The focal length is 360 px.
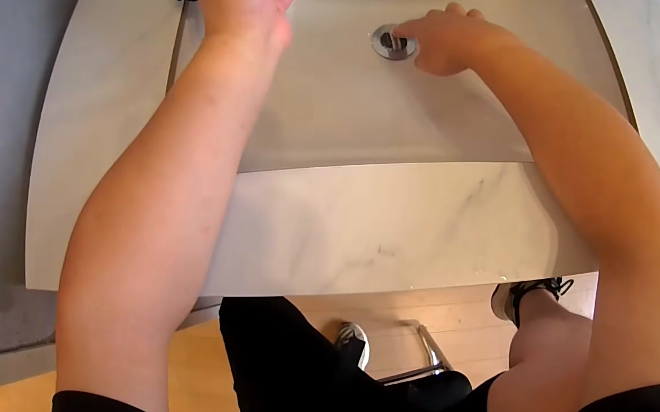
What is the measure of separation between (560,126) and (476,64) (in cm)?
10.1

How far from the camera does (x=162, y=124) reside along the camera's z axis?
0.201 metres

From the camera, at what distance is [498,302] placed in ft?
2.042

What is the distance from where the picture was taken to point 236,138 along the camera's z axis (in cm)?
22.7

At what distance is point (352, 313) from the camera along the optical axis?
98.1cm

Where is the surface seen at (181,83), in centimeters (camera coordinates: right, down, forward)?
(-9.8, -8.2, 21.1)

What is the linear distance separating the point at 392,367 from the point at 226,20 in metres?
0.970

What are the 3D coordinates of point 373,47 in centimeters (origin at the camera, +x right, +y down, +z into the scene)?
(5.4, -20.3, 42.0)

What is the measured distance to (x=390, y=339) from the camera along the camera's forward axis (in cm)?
95.6

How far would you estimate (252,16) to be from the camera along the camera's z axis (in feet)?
0.700

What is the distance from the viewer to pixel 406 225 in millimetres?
245

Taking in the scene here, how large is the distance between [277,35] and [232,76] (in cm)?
5.3

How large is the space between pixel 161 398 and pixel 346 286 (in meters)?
0.150

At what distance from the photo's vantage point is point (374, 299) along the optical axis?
0.988 meters

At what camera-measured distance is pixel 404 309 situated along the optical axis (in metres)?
0.978

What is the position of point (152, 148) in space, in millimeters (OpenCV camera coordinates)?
(-108, -36, 196)
